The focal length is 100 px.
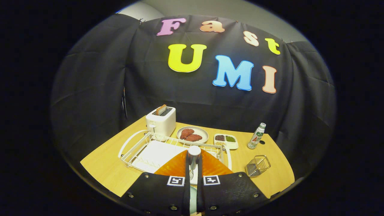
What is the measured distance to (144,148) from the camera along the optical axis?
444 millimetres

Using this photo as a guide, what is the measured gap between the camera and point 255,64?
687 mm

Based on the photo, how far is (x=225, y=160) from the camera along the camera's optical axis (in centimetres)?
42.0

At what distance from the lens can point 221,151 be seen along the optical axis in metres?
0.417

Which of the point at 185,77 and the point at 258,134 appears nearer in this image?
the point at 258,134

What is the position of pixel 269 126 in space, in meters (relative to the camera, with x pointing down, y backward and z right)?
(0.190, -0.837, 0.810)

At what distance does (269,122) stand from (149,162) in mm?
1114

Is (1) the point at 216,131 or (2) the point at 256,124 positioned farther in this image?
(2) the point at 256,124

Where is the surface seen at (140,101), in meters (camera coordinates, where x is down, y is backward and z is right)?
(-0.116, -0.887, -0.547)

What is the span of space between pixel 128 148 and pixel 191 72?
0.770 metres

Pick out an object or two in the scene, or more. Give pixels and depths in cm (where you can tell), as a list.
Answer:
- tan table (101, 167)
- white rack (144, 147): 45.1 cm
- steel spoon (194, 155)
- orange plate (210, 166)

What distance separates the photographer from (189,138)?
1.840 feet

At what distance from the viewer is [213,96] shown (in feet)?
2.644

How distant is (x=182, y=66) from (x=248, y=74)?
588mm

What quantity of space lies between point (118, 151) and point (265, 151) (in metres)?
0.870

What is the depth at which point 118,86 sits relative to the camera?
76.7 cm

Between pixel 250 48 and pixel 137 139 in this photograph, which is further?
pixel 250 48

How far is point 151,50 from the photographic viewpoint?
704mm
